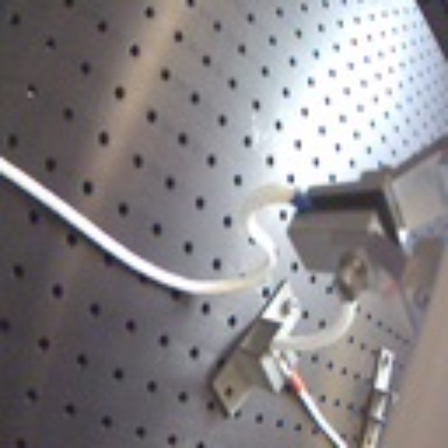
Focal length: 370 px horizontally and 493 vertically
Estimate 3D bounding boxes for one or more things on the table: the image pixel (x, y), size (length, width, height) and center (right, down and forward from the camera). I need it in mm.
metal bracket: [250, 365]; [88, 32, 29]; [33, 71, 265] mm

